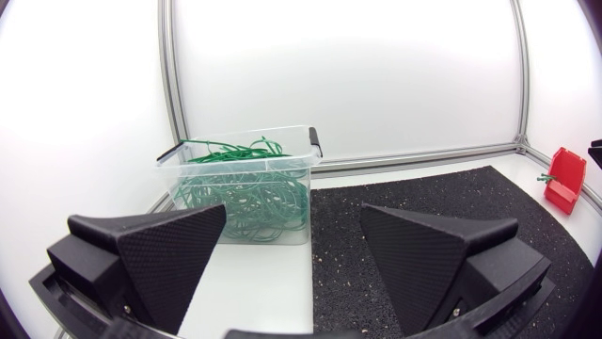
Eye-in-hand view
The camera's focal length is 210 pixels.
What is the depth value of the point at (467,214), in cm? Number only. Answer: 31.7
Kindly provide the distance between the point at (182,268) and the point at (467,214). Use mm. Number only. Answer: 485
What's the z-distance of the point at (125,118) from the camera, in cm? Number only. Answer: 37.6
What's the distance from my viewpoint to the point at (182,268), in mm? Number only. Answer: 62
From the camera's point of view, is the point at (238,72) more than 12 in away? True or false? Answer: True.
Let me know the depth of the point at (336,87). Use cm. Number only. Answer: 56.1
